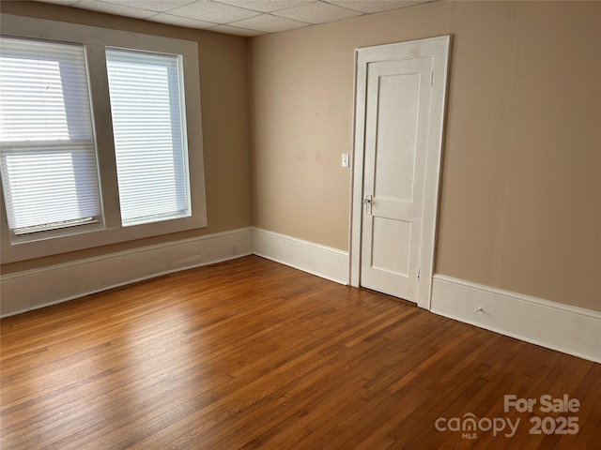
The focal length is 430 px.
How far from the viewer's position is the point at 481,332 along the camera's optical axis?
3.29 m

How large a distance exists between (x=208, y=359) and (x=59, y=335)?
1.25 meters

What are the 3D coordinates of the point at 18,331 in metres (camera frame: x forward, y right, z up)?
(3.33, -2.19, -0.83)

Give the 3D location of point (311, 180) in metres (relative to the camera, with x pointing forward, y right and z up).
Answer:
(4.52, 0.11, 0.47)

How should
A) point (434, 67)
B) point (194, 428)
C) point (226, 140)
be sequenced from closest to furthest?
point (194, 428) → point (434, 67) → point (226, 140)

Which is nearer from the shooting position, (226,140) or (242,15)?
(242,15)

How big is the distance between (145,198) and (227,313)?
155 cm

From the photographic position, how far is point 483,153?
125 inches

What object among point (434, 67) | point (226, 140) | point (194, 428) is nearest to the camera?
point (194, 428)

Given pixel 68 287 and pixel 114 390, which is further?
pixel 68 287

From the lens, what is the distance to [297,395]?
100.0 inches

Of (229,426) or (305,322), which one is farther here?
(305,322)

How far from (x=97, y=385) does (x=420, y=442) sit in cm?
191

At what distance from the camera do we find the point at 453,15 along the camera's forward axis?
318cm

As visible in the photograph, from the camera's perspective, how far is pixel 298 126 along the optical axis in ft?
14.9

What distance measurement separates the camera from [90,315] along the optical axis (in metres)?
3.60

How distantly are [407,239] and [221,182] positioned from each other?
2264mm

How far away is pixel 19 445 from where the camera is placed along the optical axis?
214 centimetres

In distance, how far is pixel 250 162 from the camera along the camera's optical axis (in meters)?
5.18

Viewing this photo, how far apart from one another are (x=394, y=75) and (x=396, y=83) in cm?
7

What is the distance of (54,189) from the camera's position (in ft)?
12.3

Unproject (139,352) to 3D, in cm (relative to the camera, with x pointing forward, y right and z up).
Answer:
(302, -113, -90)

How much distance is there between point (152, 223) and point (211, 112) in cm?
136
